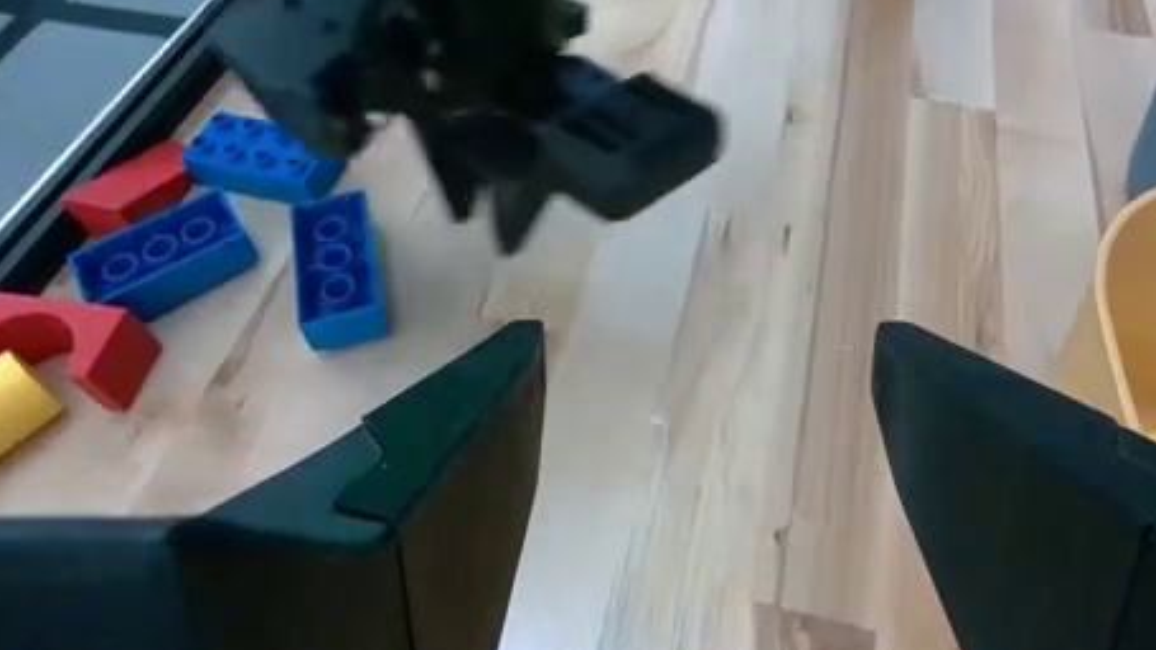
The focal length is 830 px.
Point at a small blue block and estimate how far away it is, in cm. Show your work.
Location: (158, 262)
Edges: (144, 219), (181, 303)
Size in the image = √((181 − 144)² + (303 − 219)²) = 92 px
Real size ≈ 4.0 cm
Distance = focal length × real size / size in the image = 830 × 4.0 / 92 = 36.1 cm
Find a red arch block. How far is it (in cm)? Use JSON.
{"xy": [16, 323], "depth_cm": 31.1}
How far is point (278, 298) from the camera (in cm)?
34.7
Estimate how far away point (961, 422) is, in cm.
8.2
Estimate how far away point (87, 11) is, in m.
1.811
